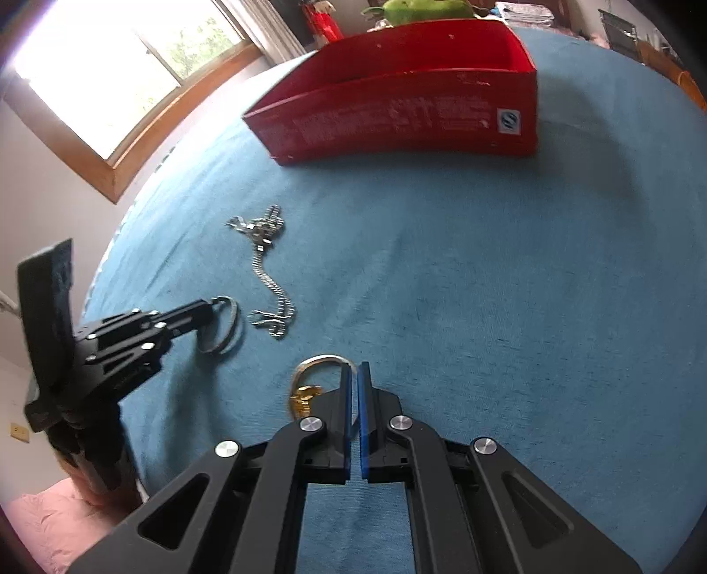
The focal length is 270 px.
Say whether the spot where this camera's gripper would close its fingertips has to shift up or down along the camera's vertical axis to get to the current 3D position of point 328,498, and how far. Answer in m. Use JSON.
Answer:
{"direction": "down", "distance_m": 0.067}

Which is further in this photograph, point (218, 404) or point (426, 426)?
point (218, 404)

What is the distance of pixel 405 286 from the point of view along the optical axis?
0.145 meters

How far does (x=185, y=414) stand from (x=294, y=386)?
11.1 cm

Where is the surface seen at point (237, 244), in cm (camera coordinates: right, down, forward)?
(-10.1, -4.9, 21.9)

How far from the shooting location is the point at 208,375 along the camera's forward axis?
17.7cm

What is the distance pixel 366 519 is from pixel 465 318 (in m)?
0.114

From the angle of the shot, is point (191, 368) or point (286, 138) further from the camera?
point (286, 138)

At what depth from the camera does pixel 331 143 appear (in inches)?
7.93

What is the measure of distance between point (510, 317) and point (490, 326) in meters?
0.011

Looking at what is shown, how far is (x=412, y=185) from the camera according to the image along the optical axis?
6.72 inches

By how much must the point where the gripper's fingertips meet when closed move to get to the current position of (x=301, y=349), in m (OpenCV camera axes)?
(-0.031, -0.008, 0.026)

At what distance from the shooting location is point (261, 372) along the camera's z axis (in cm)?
16.0

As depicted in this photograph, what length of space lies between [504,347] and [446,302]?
0.038 meters

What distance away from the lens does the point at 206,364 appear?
182 millimetres

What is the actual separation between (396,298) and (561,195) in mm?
130

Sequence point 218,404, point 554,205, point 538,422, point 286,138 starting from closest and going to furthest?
point 538,422 → point 554,205 → point 218,404 → point 286,138

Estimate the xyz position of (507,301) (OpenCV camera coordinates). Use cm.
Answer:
(7.7, 0.1, 12.0)

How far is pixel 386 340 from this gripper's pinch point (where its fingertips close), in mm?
24

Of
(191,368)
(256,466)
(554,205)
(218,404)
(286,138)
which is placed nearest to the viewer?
(256,466)

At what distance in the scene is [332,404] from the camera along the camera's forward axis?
93 millimetres

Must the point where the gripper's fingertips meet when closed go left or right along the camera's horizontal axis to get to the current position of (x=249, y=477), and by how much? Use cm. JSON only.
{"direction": "left", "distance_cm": 3.0}

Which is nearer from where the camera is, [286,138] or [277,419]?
[277,419]

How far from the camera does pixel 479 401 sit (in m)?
0.109

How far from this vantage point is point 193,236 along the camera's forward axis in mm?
264

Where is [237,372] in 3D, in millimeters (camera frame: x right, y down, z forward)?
(-77, 48, 167)

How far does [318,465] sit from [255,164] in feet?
1.013
